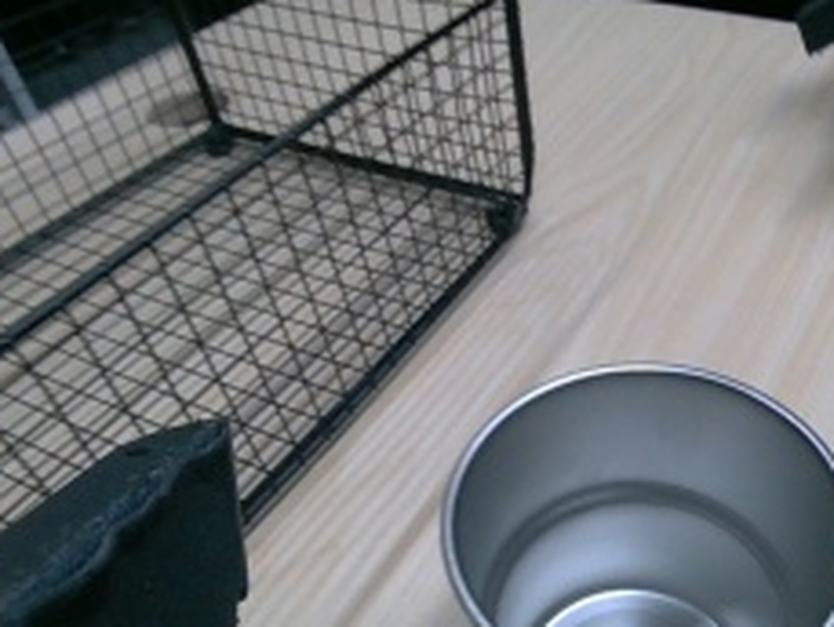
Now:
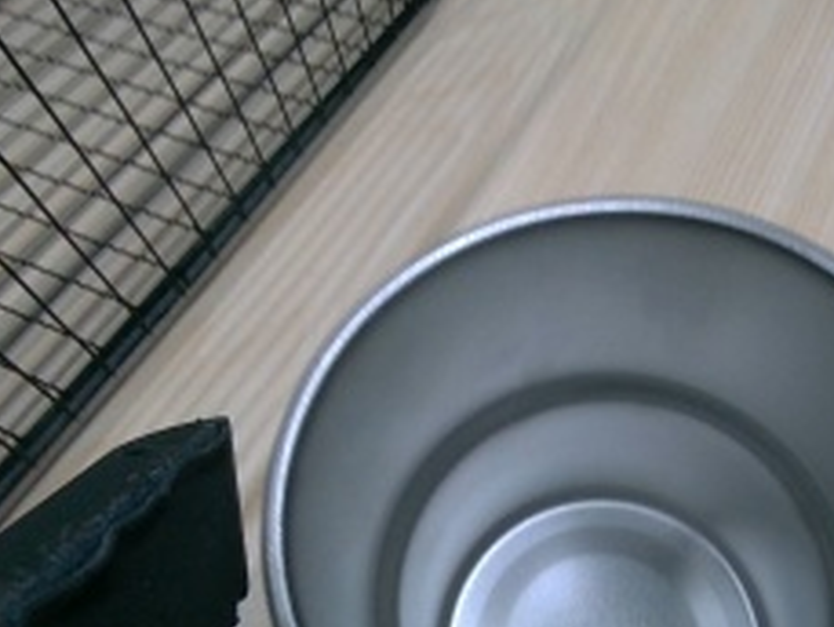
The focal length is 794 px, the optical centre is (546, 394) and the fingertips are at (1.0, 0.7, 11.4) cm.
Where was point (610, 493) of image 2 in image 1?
[640, 585]
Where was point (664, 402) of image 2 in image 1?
[677, 504]
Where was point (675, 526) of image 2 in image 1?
[686, 608]
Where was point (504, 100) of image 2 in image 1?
[562, 308]
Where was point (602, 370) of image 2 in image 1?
[635, 479]
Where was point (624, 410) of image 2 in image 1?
[650, 510]
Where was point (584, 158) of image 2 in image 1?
[622, 349]
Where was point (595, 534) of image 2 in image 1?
[629, 614]
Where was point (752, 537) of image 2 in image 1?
[737, 608]
